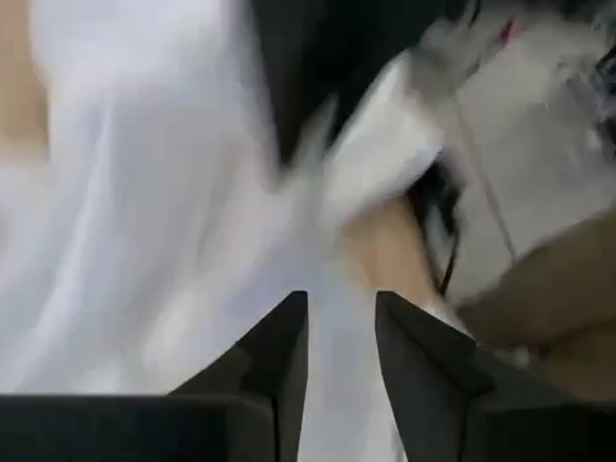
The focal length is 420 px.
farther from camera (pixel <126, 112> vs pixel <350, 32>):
pixel <126, 112>
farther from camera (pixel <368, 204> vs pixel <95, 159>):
pixel <368, 204>
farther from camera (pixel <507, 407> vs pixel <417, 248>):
pixel <417, 248>
